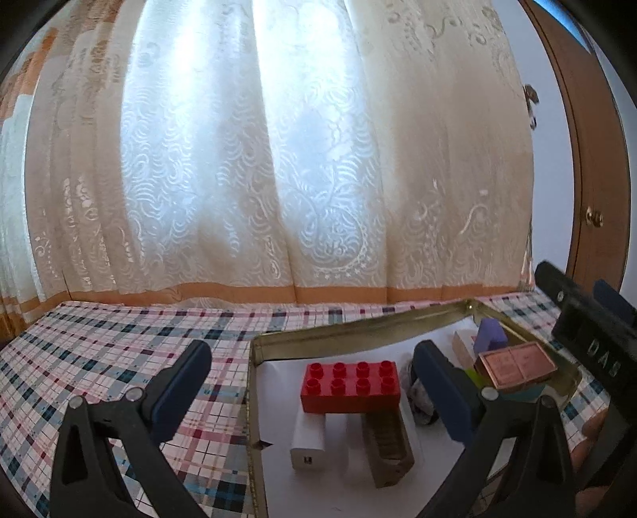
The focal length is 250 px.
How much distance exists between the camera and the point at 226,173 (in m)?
0.31

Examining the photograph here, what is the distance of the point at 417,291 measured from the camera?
1.262ft

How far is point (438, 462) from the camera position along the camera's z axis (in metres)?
0.12

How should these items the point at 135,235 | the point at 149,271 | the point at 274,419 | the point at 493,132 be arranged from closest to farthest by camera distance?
the point at 274,419 → the point at 493,132 → the point at 135,235 → the point at 149,271

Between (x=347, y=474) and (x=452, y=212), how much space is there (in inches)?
14.27

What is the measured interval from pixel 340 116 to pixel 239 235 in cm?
22.3

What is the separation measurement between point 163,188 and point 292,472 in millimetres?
418

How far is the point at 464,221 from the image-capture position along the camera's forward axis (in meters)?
0.33

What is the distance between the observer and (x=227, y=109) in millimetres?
269

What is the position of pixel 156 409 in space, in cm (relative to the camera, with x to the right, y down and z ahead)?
(-4.9, 4.3, 5.7)

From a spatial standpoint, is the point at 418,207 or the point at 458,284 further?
the point at 458,284

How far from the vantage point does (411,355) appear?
24.6 cm

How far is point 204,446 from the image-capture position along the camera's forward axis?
151 millimetres

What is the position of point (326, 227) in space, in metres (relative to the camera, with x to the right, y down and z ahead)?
(0.021, -0.064, 0.344)

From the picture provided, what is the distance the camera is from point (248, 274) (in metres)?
0.38

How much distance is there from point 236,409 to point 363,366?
13.1cm

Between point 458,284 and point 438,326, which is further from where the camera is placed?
point 458,284

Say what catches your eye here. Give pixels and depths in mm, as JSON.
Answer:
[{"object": "white block", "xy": [308, 442], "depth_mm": 122}, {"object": "red brick", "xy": [350, 384], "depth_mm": 143}, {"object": "gold-rimmed tray", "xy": [358, 332], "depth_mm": 252}, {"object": "plaid-covered counter", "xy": [119, 358], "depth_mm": 242}]
